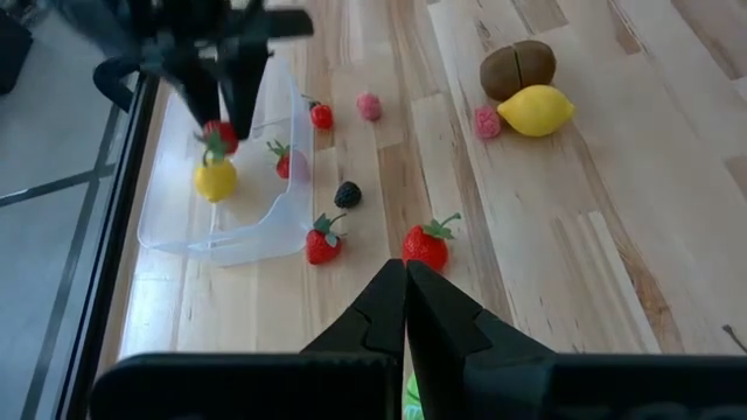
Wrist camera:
Query: Tapping the small pink berry located at <486, 117> on its left side as the camera sees it: will that move the small pink berry located at <486, 117> away from the dark berry located at <348, 196>?
Result: Yes.
Query: If a robot asked for the rightmost of the kiwi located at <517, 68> and the dark berry located at <348, 196> picked the kiwi, did it make a mistake?
Result: No.
Query: Scanning upward from the bottom edge of the image, which of the kiwi or the dark berry located at <348, 196> do you hit first?
Result: The dark berry.
